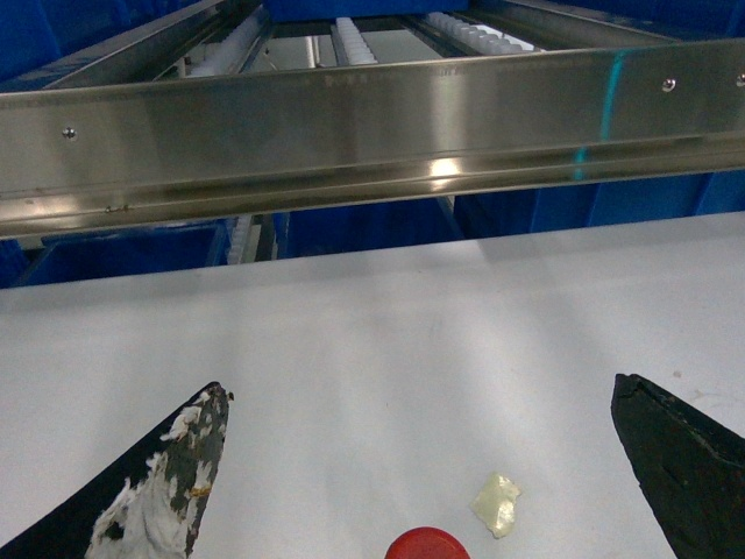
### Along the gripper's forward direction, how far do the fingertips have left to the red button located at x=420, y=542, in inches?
Roughly 1.6 inches.

